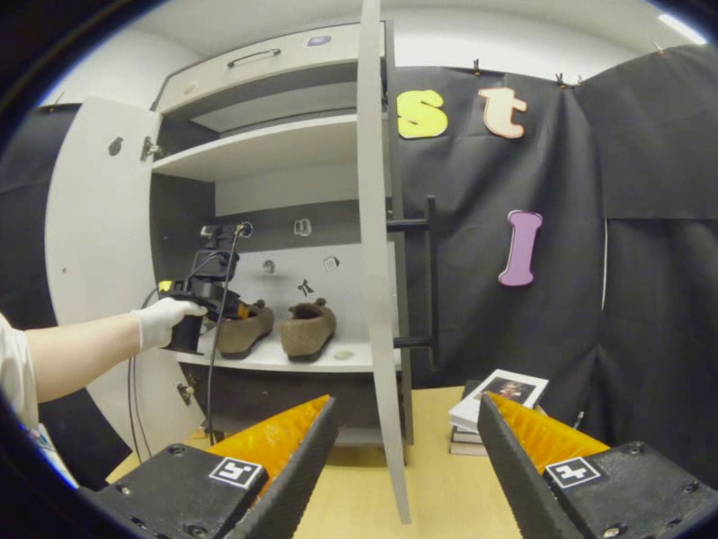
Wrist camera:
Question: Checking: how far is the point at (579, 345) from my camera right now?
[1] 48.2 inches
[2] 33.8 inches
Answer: 2

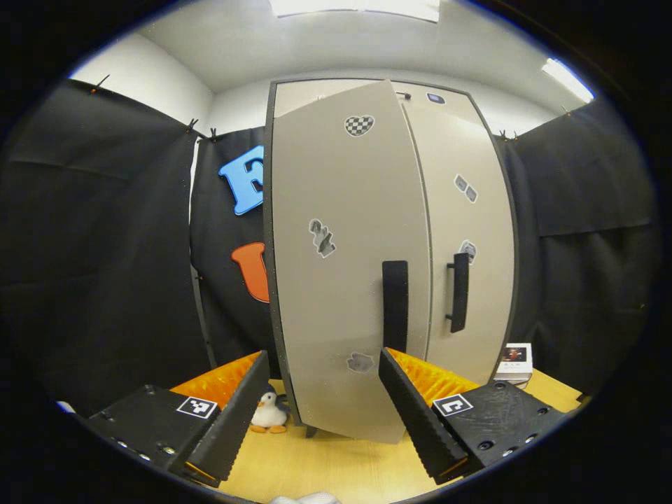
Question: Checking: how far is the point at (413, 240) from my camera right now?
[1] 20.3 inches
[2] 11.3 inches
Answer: 2

